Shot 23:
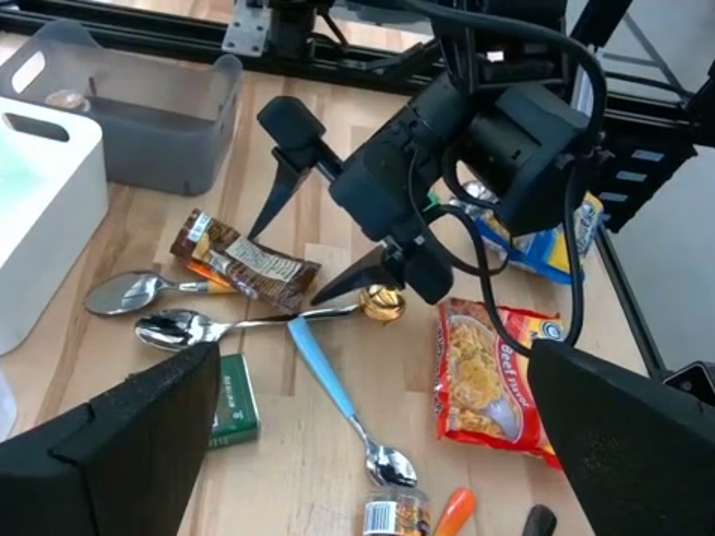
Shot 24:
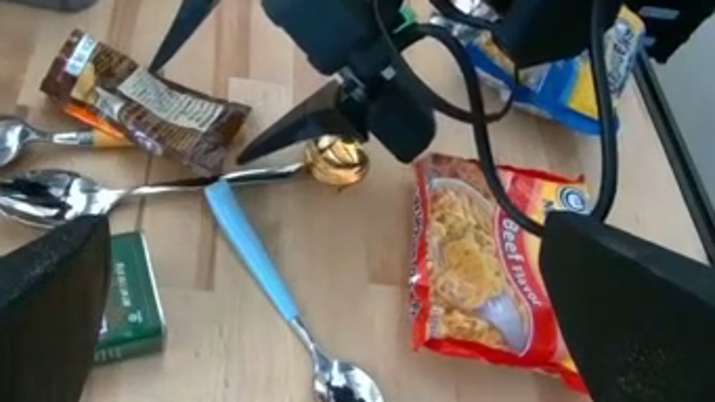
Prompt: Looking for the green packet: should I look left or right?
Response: Left.

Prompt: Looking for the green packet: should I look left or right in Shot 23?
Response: Left.

